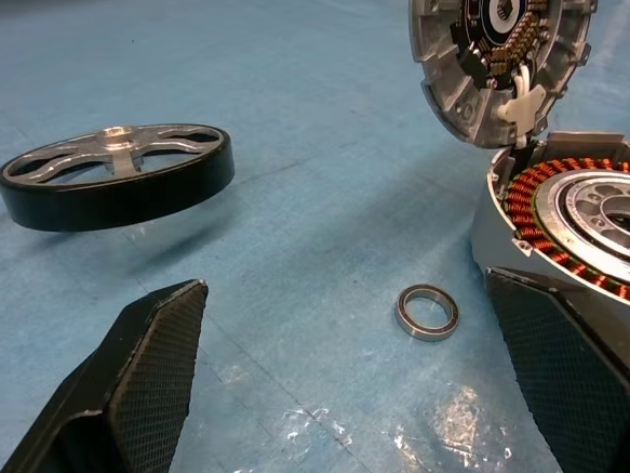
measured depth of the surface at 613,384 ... 0.063 m
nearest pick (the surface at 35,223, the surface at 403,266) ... the surface at 35,223
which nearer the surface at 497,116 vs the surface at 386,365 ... the surface at 386,365
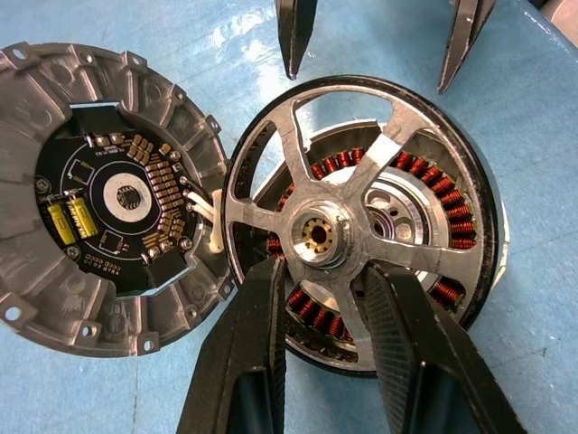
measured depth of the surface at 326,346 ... 0.117 m
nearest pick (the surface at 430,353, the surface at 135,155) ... the surface at 430,353
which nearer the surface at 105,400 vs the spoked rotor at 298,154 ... the spoked rotor at 298,154
